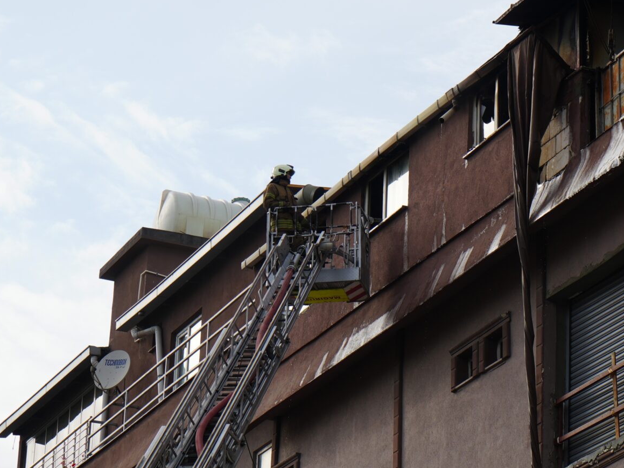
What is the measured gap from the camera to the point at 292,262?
25.7 metres

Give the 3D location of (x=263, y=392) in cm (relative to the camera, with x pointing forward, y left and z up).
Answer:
(2554, 68, -222)

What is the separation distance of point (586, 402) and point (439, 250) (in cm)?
392

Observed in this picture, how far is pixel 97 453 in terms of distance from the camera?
1258 inches

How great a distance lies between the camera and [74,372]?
36145 millimetres

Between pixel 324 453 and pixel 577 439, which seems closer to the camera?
pixel 577 439

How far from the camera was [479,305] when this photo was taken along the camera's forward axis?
22624 millimetres

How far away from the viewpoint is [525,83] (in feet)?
72.0

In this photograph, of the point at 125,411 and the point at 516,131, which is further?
the point at 125,411

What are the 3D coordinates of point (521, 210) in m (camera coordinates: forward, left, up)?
(21.11, -2.45, 0.28)

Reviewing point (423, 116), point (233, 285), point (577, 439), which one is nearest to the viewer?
point (577, 439)

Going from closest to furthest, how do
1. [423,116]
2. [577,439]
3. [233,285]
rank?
[577,439], [423,116], [233,285]

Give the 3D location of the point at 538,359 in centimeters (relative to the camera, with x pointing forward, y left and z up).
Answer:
(2079, -261, -145)

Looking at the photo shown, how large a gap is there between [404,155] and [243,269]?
4443mm

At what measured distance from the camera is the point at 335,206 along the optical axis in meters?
26.8

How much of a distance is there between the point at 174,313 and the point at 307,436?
22.7ft

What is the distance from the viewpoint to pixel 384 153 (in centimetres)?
2558

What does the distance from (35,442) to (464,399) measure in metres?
18.7

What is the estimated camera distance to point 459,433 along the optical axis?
22187 millimetres

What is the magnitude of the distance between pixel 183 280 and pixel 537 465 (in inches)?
509

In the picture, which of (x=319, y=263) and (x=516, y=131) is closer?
(x=516, y=131)

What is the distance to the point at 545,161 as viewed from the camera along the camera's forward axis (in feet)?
71.6

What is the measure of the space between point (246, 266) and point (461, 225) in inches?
221
